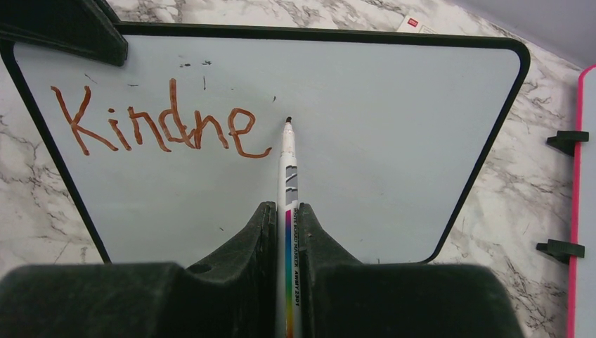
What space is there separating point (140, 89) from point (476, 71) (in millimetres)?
199

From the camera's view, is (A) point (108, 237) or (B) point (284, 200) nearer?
(B) point (284, 200)

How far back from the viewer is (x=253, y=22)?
0.406 meters

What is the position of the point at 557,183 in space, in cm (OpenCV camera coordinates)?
(33.3, 1.4, 38.8)

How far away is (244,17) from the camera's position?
406mm

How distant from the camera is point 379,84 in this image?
18.3cm

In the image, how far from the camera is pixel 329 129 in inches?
7.80

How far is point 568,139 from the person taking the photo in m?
0.382

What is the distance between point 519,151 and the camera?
1.299ft

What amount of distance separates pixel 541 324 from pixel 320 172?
314 mm

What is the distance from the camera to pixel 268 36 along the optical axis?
6.38 inches

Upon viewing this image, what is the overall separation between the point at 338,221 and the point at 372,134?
8.1 cm

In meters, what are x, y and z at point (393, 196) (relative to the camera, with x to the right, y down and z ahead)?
(0.074, 0.018, 0.237)

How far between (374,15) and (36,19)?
0.411 metres

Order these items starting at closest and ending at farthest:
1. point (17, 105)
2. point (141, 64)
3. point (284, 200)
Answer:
point (284, 200)
point (141, 64)
point (17, 105)

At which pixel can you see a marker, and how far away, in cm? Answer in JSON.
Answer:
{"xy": [289, 163], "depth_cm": 15.8}

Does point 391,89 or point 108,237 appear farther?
point 108,237

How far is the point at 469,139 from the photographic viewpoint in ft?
0.694

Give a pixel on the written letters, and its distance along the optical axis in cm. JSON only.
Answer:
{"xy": [162, 130], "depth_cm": 18.8}
